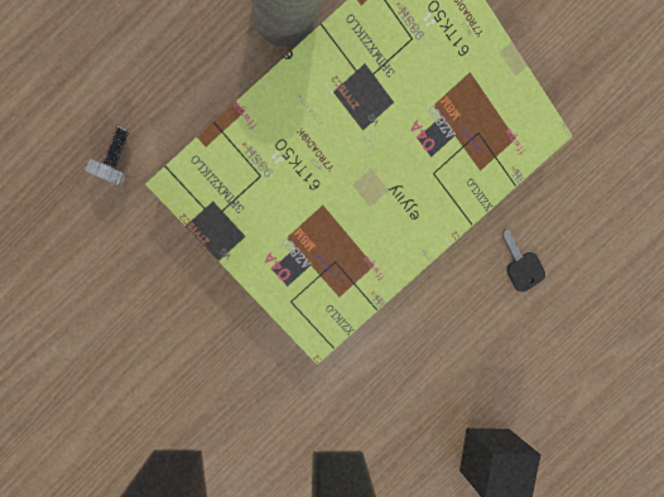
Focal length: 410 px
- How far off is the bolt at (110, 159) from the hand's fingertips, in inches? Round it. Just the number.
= 7
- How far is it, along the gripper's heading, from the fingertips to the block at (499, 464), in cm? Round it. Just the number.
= 13
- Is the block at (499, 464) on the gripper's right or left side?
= right
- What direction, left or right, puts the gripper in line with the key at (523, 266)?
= right
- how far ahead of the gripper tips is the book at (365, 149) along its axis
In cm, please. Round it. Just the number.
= 16
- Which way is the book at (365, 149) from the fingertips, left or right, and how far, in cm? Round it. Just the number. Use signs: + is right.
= +4
